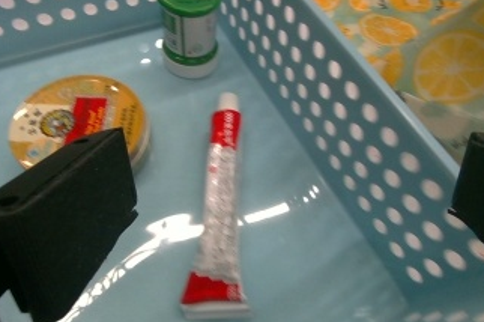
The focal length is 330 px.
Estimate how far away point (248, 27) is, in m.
0.225
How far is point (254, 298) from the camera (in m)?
0.173
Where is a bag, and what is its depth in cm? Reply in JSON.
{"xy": [465, 59], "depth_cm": 20.7}
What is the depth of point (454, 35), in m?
0.209
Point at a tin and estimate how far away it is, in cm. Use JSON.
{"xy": [77, 116], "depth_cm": 18.1}
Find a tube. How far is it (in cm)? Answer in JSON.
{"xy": [220, 209], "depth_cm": 17.0}
